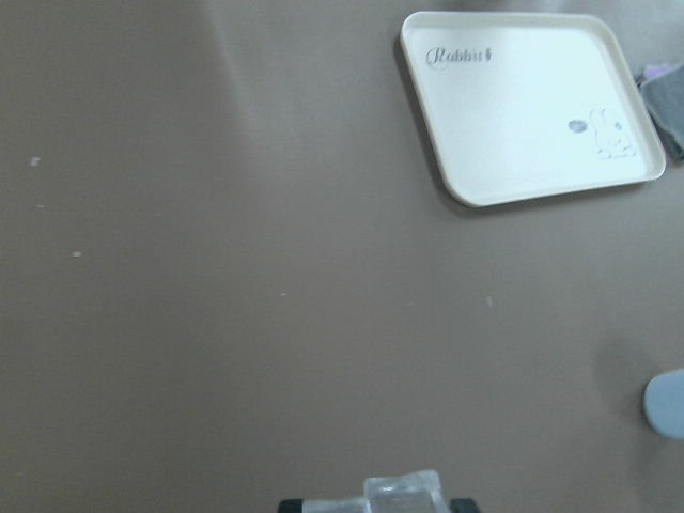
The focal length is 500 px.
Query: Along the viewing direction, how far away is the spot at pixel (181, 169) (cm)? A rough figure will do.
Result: Its depth is about 39 cm.
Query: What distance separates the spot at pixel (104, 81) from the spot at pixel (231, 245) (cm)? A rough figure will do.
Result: The distance is about 16 cm.
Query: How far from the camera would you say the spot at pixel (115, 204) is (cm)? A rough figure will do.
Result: Maybe 37 cm.
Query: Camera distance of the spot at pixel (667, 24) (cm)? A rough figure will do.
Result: The spot at pixel (667, 24) sits about 66 cm away.
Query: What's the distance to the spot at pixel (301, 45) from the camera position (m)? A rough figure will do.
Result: It's roughly 0.47 m from the lens.
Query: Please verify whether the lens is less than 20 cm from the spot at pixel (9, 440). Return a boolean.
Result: False
